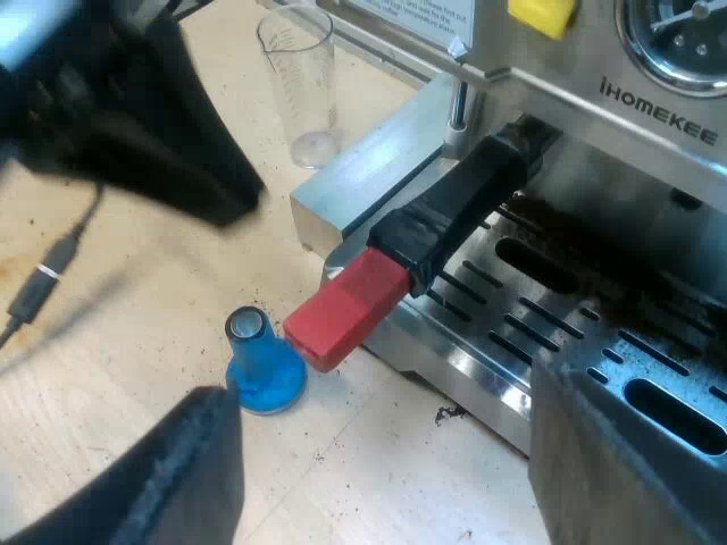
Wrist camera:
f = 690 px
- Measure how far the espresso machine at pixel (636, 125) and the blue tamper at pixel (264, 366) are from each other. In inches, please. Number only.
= 10
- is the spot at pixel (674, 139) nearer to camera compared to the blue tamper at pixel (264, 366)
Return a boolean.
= True
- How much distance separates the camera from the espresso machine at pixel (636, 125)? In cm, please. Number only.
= 23
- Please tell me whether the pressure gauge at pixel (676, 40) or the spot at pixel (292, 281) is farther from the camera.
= spot at pixel (292, 281)
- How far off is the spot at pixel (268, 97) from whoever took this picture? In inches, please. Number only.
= 24
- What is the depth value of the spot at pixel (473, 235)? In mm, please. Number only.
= 441
